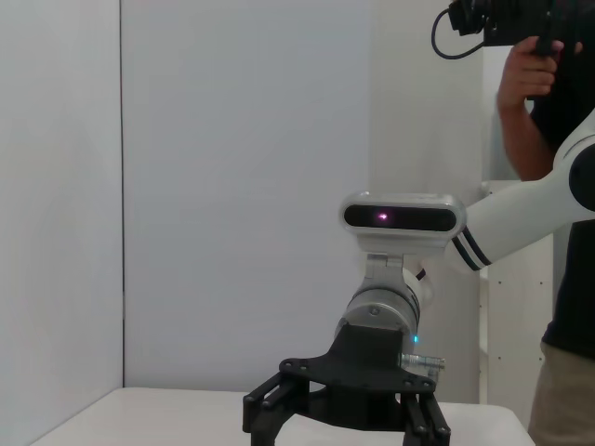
Looking through the camera, the surface at 490,324 is about 1.653m away.
Looking through the camera, the surface at 171,92 is about 0.857m away.
The actual distance between the surface at 490,324 and the surface at 96,141 is close to 1.273m.
The z-distance from the camera to the surface at 96,141 is 0.795m.
The depth gap between the surface at 318,413 and the farther surface at 146,373 is 0.552m.
The actual distance between the surface at 146,373 and the surface at 171,92 is close to 0.440m.
From where the picture was taken, the surface at 169,129 is about 0.861m away.
